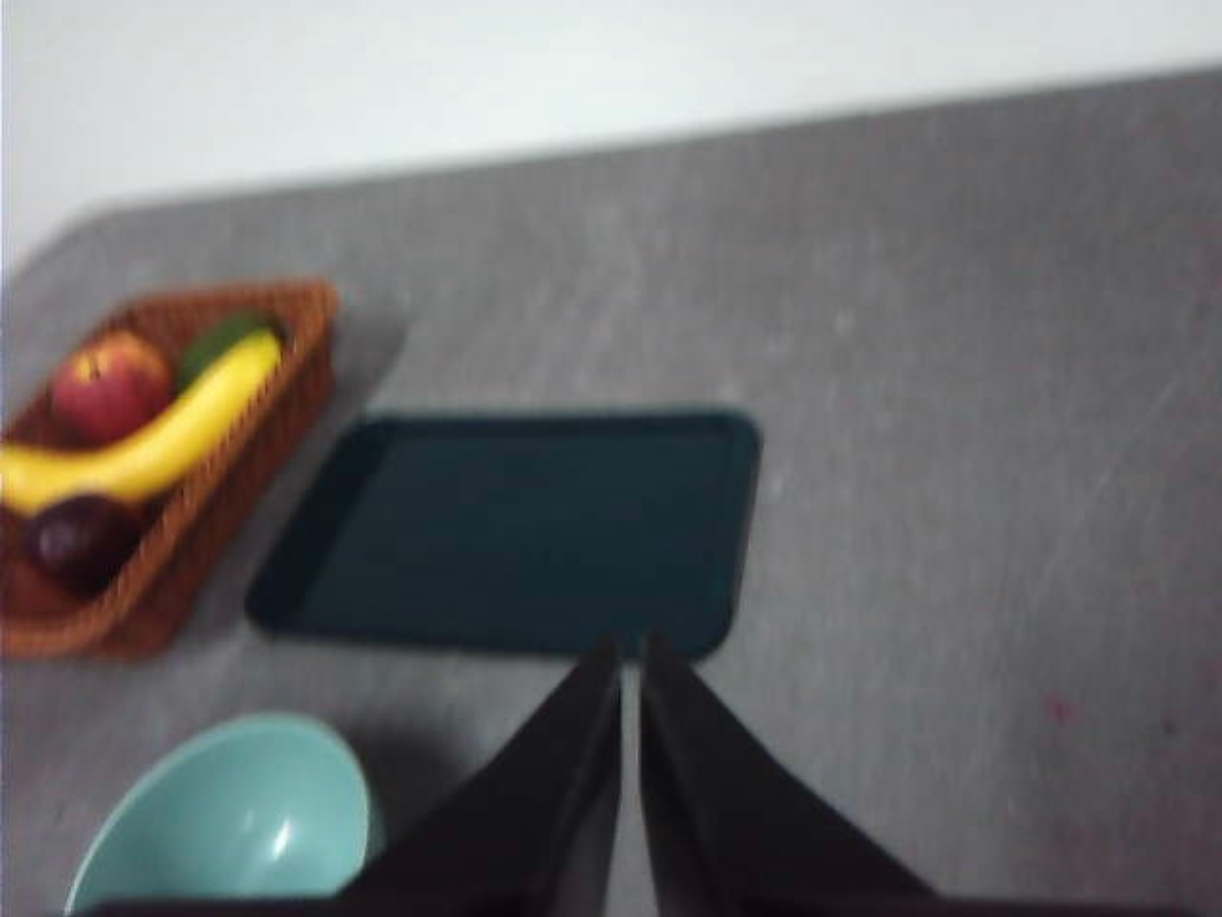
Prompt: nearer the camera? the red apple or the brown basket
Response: the brown basket

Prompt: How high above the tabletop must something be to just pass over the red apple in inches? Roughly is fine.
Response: around 3 inches

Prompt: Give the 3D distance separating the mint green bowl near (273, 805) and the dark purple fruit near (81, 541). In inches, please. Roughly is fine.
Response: around 8 inches

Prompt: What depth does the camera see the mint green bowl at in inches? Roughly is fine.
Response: around 14 inches

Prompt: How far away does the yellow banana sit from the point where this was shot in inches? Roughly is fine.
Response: around 20 inches

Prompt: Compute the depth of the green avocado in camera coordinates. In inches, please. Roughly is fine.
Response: around 22 inches

